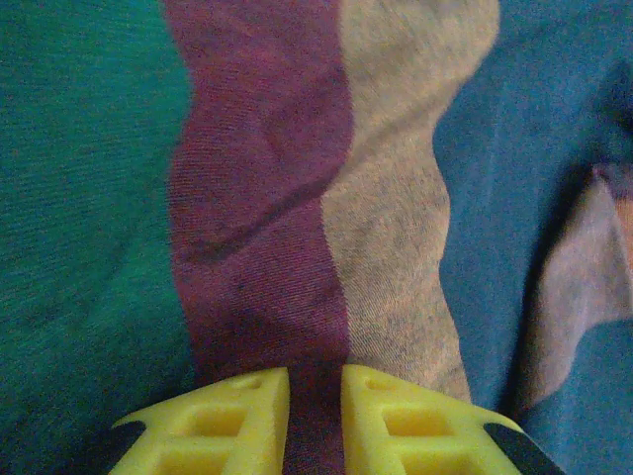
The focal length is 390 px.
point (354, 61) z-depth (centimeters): 9.6
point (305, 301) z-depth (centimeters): 8.4
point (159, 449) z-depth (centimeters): 5.8
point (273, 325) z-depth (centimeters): 8.3
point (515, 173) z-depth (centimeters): 12.5
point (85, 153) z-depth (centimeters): 6.6
